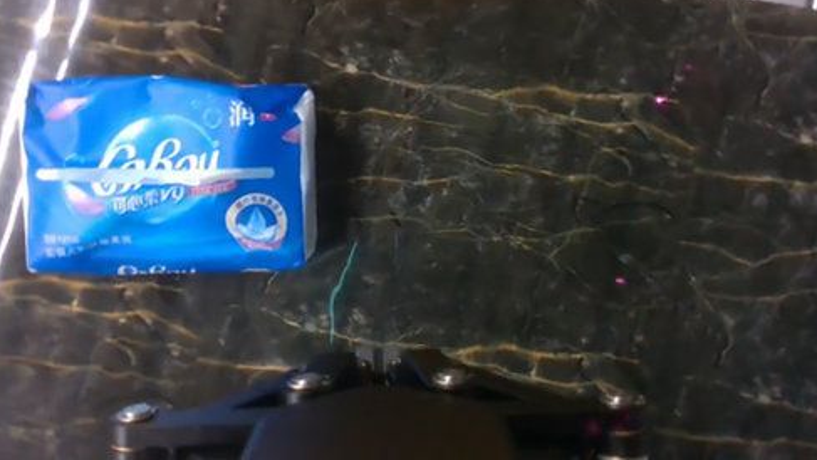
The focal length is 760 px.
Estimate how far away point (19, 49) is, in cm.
42.4
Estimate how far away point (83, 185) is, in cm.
37.5
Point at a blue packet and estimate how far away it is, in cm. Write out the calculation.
Location: (170, 158)
Endpoints: (26, 176), (312, 176)
Span in pixels = 312 - 26 = 286 px
Physical span ≈ 14.1 cm
Distance from the camera = focal length * physical span / span in pixels = 760 * 14.1 / 286 = 37.5 cm
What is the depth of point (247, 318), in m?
0.43
